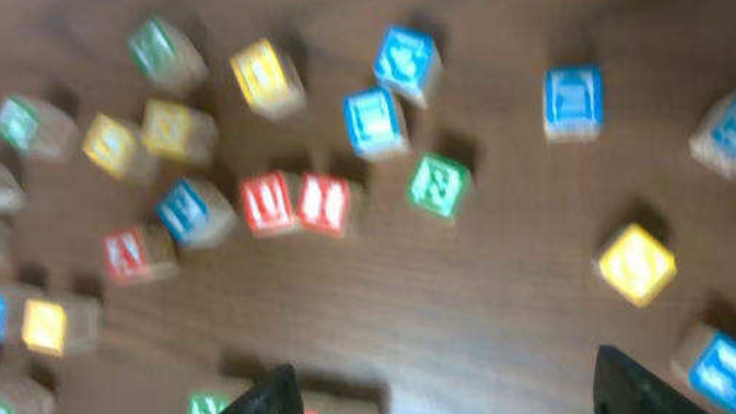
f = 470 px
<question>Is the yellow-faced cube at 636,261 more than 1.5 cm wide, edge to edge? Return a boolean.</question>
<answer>True</answer>
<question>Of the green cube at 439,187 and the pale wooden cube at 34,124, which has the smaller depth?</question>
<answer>green cube</answer>
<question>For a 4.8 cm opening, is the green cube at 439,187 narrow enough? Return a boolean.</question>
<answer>True</answer>
